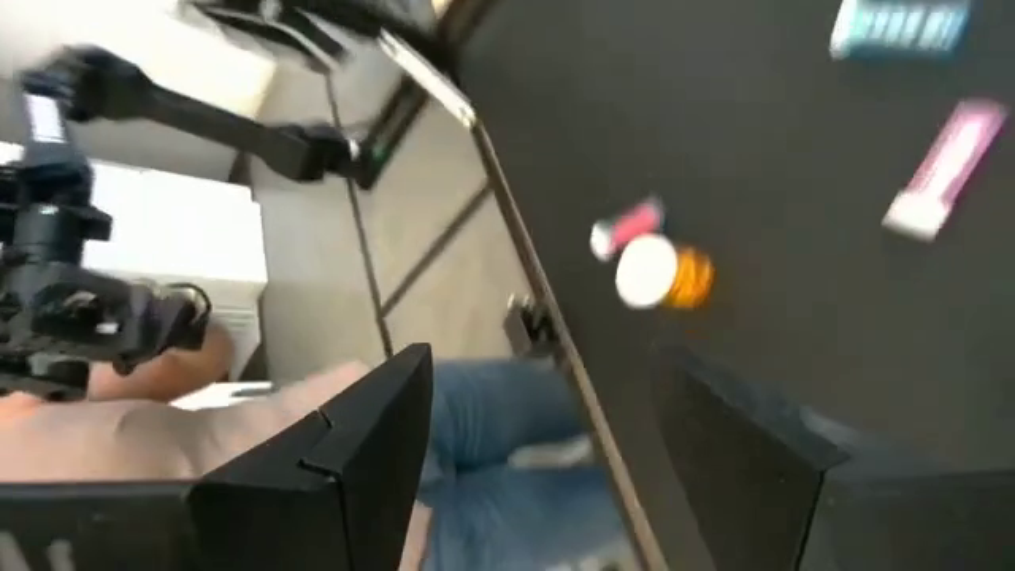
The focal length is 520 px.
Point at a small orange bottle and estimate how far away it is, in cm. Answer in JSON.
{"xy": [663, 270], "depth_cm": 36.4}
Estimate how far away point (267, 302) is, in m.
4.23
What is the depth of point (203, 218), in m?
4.01
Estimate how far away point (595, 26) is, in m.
0.53
